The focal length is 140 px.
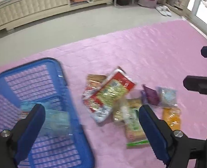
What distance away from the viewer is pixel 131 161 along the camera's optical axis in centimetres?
28.5

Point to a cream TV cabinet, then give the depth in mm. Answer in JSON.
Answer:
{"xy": [43, 0], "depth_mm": 1179}

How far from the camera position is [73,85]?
1.309ft

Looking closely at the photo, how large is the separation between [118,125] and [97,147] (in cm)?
7.8

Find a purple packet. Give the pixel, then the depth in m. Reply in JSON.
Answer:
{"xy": [150, 95], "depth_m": 0.352}

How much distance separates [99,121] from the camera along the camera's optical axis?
0.336m

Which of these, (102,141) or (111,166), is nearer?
(111,166)

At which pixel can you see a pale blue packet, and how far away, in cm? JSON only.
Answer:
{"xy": [55, 121], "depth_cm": 28.2}

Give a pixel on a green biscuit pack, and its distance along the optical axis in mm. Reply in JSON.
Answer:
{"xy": [133, 128], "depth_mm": 324}

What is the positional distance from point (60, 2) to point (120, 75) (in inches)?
54.33

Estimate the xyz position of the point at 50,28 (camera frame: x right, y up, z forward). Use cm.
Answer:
(-56.0, 58.6, 128.6)

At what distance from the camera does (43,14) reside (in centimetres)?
129.9

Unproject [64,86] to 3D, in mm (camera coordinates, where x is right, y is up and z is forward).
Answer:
(-72, -5, 251)

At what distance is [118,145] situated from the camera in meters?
0.307

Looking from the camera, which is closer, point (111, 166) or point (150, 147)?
point (111, 166)

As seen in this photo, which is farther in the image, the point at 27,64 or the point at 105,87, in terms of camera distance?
the point at 105,87

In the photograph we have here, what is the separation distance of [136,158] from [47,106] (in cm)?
26.9

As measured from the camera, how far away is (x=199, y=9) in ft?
4.640

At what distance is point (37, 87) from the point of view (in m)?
0.322

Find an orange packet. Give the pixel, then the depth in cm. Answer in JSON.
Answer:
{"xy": [170, 118], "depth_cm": 34.3}

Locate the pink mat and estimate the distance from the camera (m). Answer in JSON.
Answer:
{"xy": [133, 51], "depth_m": 0.490}

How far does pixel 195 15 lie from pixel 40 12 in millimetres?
2106

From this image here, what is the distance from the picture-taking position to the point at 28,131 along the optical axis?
77 millimetres
